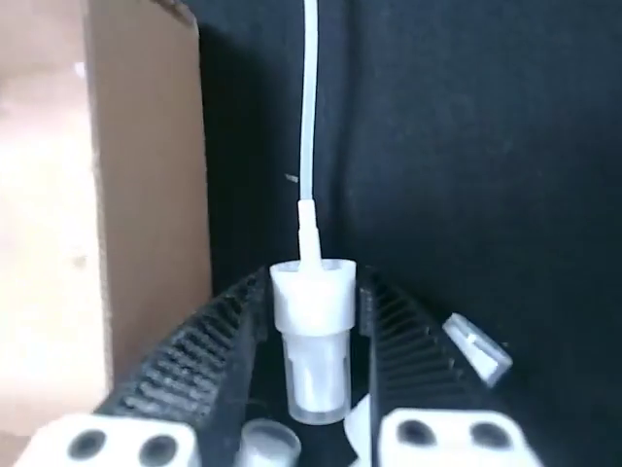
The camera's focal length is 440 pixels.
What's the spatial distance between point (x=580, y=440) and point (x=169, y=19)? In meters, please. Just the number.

0.17

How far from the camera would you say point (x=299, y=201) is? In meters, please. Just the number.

0.13

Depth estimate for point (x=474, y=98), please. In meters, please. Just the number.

0.13

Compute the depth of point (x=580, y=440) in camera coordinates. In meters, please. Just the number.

0.13

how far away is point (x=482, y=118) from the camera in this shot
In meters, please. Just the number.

0.13

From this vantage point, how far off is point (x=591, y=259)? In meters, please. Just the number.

0.12

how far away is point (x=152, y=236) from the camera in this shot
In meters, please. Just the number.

0.12

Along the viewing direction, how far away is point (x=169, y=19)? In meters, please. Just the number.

0.13

